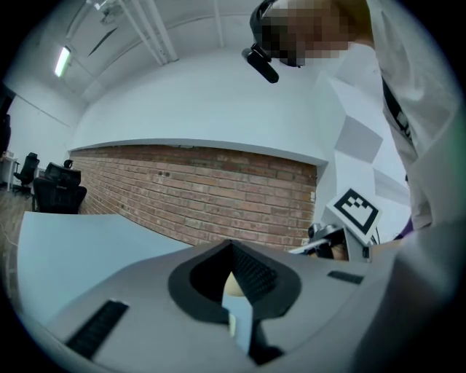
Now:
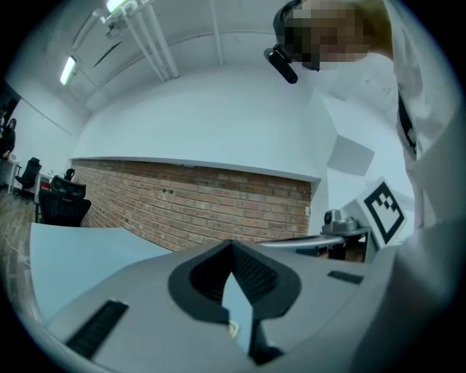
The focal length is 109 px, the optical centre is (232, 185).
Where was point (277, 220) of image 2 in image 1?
[281, 205]
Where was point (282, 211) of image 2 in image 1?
[286, 195]
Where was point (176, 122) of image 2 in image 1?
[174, 102]
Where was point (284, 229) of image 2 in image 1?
[288, 215]
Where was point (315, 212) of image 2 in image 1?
[321, 198]
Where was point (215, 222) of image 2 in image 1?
[213, 206]
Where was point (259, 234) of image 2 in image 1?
[261, 219]
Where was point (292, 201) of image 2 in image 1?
[296, 185]
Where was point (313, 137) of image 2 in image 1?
[319, 119]
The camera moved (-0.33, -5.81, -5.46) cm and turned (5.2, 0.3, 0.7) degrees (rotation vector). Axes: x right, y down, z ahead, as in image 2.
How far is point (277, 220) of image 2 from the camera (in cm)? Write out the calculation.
Same point in image 1: (281, 205)
Lens distortion: small
With the camera's turn undone = (281, 205) rotated by (-5.2, -0.3, -0.7) degrees = (282, 215)
Disparity in x = 282 − 277 = 5 px, too small to triangulate
Estimated depth ≈ 69.4 cm
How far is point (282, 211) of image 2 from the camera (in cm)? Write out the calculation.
Same point in image 1: (286, 195)
Lens distortion: small
With the camera's turn undone = (286, 195) rotated by (-5.2, -0.3, -0.7) degrees = (286, 204)
Disparity in y = 204 − 211 = -7 px, too small to triangulate
Estimated depth ≈ 70.6 cm
